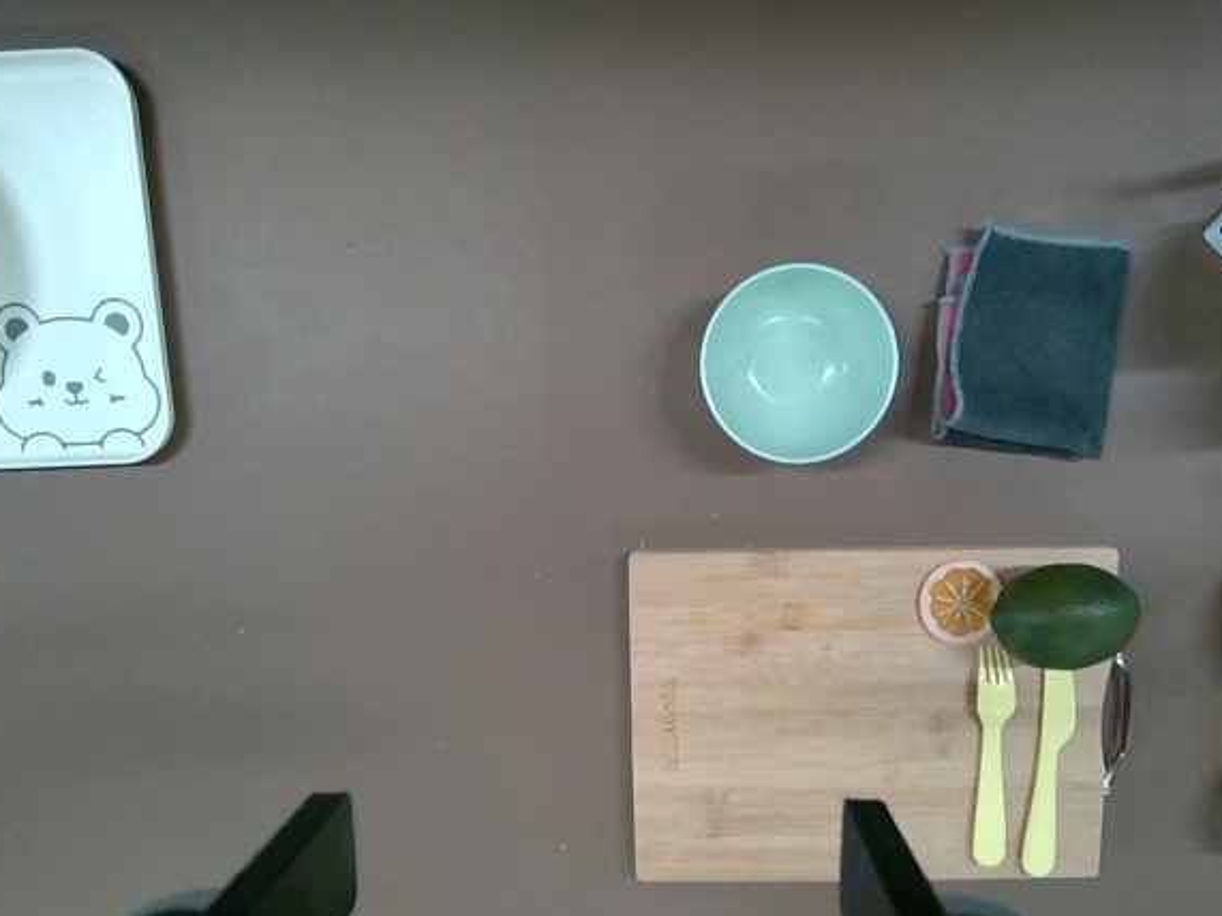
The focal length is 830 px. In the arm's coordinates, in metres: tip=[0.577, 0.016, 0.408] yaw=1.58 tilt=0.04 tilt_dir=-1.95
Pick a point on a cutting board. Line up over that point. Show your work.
Cutting board: at (795, 690)
Going straight down, the gripper lands at: (660, 543)
Error right in the picture ≈ 0.092 m
Error up in the picture ≈ -0.101 m
Picture right, in the arm's axes = (cos(yaw), sin(yaw)) = (cos(1.58), sin(1.58)) = (-0.009, 1.000)
Picture up, in the arm's axes = (-sin(yaw), cos(yaw)) = (-1.000, -0.009)
Move = error right × picture right + error up × picture up = 0.092 × (-0.009, 1.000) + (-0.101) × (-1.000, -0.009) = (0.100, 0.093) m
New position = tip + move = (0.577, 0.016) + (0.100, 0.093) = (0.677, 0.109) m
Length of the move = √(0.100² + 0.093²) = 0.137 m
Lined up before the move (within 0.02 m)? 0.137 ≥ 0.02, so no
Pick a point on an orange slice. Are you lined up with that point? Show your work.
Orange slice: at (957, 598)
Going straight down, the gripper lands at: (660, 543)
Error right in the picture ≈ 0.200 m
Error up in the picture ≈ -0.036 m
Picture right, in the arm's axes = (cos(yaw), sin(yaw)) = (cos(1.58), sin(1.58)) = (-0.009, 1.000)
Picture up, in the arm's axes = (-sin(yaw), cos(yaw)) = (-1.000, -0.009)
Move = error right × picture right + error up × picture up = 0.200 × (-0.009, 1.000) + (-0.036) × (-1.000, -0.009) = (0.034, 0.200) m
New position = tip + move = (0.577, 0.016) + (0.034, 0.200) = (0.611, 0.216) m
Length of the move = √(0.034² + 0.200²) = 0.203 m
Lined up (within 0.02 m)? 0.203 ≥ 0.02, so no
